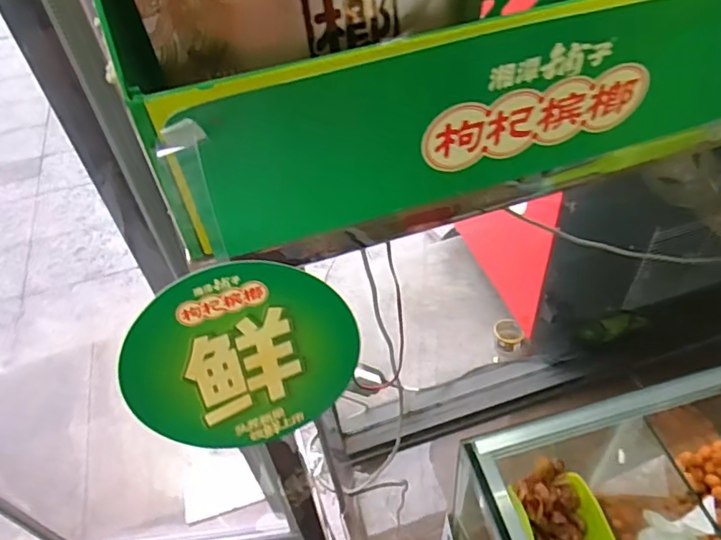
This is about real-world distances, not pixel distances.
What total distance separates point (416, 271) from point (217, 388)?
1.682m

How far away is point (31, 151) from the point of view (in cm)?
233.1

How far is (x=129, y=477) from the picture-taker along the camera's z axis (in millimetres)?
1373

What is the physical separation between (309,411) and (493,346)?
4.432ft

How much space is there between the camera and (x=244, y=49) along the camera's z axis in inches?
9.67

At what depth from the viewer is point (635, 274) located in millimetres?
1376

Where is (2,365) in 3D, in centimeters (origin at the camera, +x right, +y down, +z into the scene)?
(-103.5, 27.7, 164.3)

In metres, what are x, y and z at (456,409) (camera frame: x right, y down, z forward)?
(0.235, 0.343, 1.398)

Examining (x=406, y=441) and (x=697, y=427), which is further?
(x=406, y=441)

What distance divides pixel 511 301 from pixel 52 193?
159.2cm

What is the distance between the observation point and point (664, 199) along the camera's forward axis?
5.734 ft

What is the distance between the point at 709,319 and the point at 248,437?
5.647 ft

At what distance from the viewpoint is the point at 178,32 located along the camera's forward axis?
0.779 feet

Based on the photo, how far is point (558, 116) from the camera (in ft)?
0.956

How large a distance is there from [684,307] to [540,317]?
0.588m

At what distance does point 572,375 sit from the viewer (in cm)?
138.5

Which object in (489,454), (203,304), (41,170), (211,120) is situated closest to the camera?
(203,304)

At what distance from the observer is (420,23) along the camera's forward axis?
260mm

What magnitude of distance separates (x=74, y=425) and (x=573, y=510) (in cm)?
128.4

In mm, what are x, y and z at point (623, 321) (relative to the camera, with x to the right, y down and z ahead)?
(678, 134, 1465)

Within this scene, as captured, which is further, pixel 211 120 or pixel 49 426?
pixel 49 426

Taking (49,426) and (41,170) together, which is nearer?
(49,426)

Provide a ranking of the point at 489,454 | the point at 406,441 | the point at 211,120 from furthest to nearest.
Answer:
the point at 406,441 → the point at 489,454 → the point at 211,120
